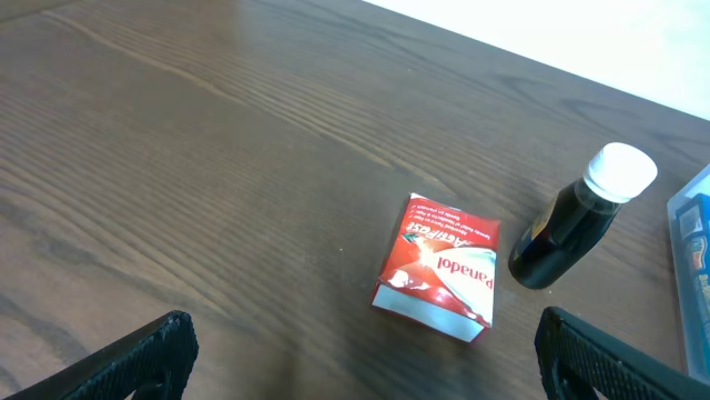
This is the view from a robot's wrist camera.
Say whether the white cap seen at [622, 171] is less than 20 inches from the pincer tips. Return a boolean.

true

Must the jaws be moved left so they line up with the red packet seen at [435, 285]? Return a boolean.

false

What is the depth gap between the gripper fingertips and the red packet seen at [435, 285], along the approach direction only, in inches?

4.1 inches

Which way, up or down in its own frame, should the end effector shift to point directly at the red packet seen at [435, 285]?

down

